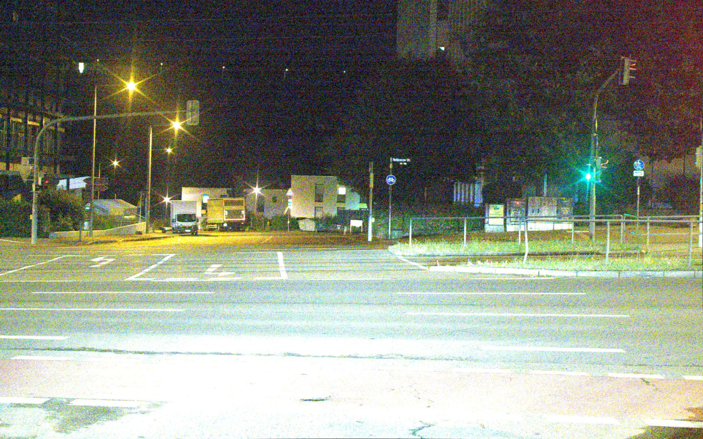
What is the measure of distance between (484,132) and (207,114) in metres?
13.9

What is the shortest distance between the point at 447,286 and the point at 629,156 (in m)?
31.3

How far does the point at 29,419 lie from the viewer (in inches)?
343

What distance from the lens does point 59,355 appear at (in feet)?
40.7

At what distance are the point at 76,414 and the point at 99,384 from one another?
4.58ft

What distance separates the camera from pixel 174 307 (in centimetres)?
1785

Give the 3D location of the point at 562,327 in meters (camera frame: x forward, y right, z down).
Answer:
(15.71, 2.67, 1.40)

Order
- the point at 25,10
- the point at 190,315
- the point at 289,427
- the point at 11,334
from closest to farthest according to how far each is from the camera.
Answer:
the point at 289,427
the point at 11,334
the point at 190,315
the point at 25,10

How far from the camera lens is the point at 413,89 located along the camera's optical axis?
5858 centimetres

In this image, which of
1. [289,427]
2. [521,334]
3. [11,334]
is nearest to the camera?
[289,427]

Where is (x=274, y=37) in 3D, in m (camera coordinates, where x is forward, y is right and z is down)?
(31.23, -1.87, -4.40)

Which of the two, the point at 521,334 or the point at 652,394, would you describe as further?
the point at 521,334

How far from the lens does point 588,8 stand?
51.8m

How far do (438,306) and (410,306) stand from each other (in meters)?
0.46

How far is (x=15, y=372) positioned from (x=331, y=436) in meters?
3.85

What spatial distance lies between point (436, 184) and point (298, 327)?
4506 cm

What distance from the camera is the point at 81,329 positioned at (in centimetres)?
1480

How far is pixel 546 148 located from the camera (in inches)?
2022

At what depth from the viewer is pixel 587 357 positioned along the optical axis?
42.4 ft

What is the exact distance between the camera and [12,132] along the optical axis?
68447 mm

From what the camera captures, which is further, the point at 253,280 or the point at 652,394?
the point at 253,280

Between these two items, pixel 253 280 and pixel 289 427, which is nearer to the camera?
pixel 289 427

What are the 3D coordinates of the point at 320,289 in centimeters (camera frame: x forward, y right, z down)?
(2133, -48, 125)
